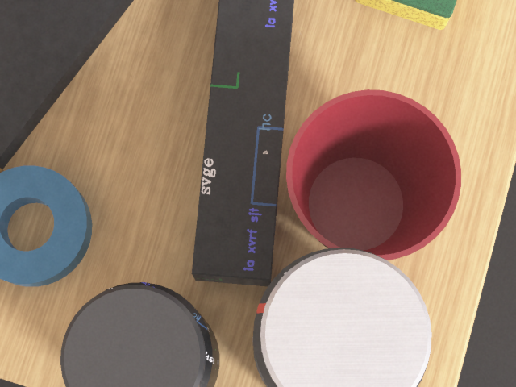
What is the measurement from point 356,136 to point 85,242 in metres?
0.170

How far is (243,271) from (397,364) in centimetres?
14.3

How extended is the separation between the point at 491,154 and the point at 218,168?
0.172 meters

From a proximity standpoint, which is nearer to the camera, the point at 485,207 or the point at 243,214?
the point at 243,214

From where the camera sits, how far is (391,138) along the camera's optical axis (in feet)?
1.750

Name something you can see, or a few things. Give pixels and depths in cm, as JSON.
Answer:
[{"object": "cup", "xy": [374, 174], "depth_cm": 57.0}, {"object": "jar", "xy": [342, 324], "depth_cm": 40.4}]

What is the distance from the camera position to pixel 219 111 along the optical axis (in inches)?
21.31

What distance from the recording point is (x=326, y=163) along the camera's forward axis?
56.5cm

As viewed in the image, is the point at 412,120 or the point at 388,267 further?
the point at 412,120

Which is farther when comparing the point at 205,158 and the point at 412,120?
the point at 205,158

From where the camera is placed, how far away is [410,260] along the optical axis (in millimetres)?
564

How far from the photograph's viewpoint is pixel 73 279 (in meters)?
0.561

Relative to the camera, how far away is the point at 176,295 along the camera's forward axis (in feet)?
1.488

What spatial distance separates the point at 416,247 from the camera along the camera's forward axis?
0.475 m

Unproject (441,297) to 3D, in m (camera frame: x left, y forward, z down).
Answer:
(-0.109, 0.560, 0.062)

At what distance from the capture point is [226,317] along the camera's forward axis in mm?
557

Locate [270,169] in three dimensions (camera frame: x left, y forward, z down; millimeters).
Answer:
(-7, 535, -14)

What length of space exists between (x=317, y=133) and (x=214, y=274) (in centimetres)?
9.7
